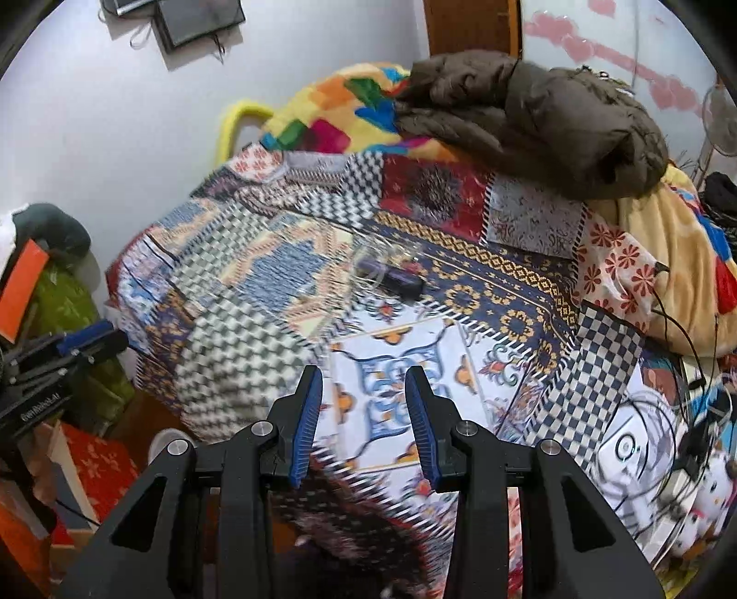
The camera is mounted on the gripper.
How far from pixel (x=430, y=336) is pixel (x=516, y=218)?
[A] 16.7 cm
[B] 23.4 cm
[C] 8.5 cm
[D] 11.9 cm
B
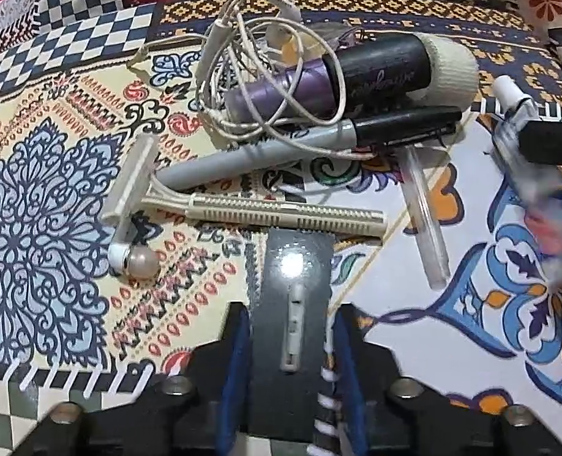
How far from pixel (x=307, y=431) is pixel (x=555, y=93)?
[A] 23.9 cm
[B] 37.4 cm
A
